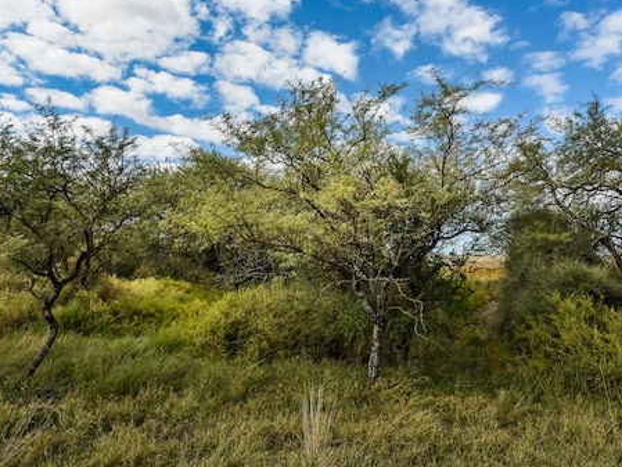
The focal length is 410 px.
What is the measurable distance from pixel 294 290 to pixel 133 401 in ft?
12.7

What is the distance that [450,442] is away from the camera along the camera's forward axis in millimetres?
4704

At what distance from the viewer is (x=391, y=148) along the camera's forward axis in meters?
7.00

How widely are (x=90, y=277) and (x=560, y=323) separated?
11.8 m

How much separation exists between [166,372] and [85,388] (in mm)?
1187

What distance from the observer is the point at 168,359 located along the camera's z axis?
756 cm

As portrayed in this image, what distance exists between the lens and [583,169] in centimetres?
965

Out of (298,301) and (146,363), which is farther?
(298,301)

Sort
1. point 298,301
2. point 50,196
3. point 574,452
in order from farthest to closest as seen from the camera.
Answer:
point 298,301 > point 50,196 > point 574,452

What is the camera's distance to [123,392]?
6319 mm

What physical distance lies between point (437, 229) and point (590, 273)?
4.44m

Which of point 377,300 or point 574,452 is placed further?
point 377,300

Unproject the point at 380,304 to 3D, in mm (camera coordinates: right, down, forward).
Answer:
(1134, 1138, 6555)

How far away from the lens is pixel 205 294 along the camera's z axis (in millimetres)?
13368

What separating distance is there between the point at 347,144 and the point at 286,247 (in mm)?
1887

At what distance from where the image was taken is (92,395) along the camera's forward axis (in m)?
6.07

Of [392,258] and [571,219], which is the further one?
[571,219]

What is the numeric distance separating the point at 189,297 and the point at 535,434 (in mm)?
10072

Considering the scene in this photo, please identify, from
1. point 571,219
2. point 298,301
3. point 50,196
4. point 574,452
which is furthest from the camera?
point 571,219

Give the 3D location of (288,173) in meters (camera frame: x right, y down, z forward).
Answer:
(-0.34, -0.95, 6.46)

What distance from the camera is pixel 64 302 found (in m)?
11.2

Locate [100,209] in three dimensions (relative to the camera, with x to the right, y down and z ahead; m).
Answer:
(-3.10, -0.36, 6.22)

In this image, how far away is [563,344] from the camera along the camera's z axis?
659cm
